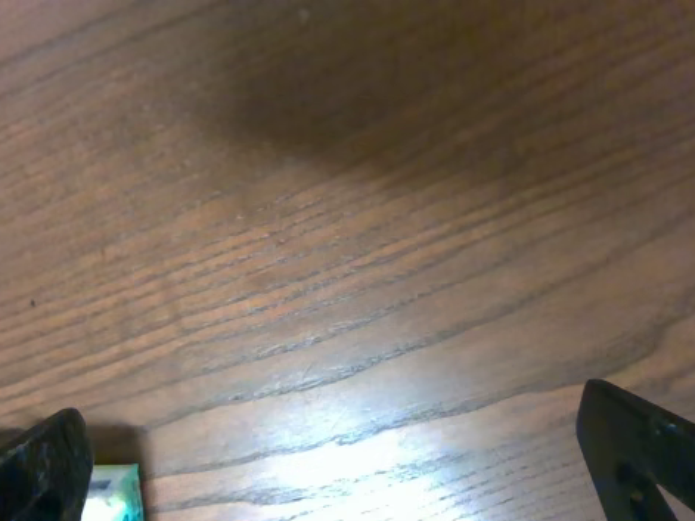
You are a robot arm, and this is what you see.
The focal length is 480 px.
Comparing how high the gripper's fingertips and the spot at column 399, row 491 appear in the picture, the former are higher.
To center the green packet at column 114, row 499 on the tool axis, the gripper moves 0.08 meters left and 0.08 meters down.
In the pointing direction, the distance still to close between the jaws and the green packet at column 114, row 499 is 0.05 meters.
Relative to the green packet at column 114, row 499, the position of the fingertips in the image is higher.
